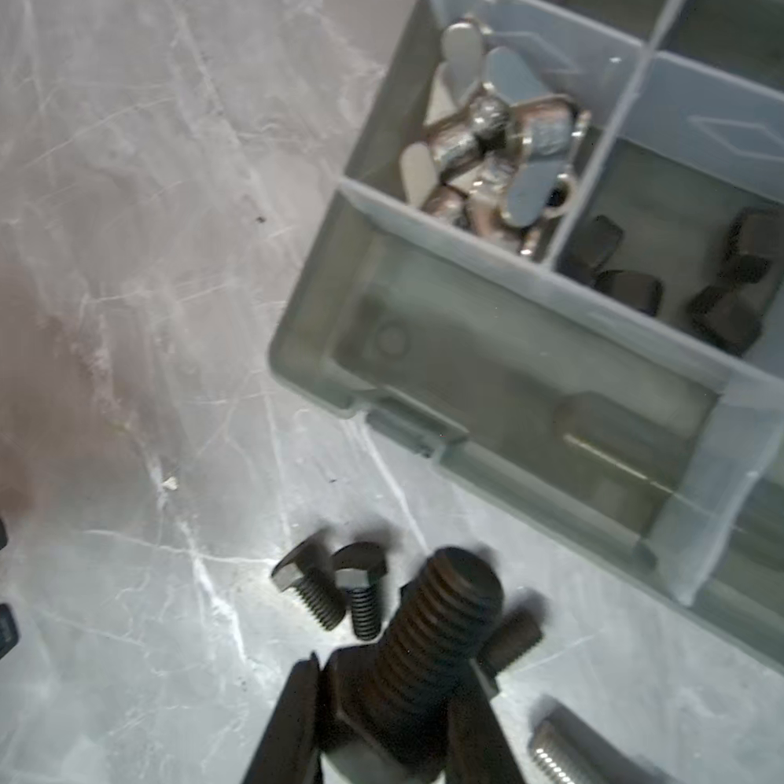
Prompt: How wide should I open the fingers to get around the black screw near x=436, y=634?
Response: About 0.5 in

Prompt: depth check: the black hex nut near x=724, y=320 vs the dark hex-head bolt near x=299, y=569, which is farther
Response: The dark hex-head bolt

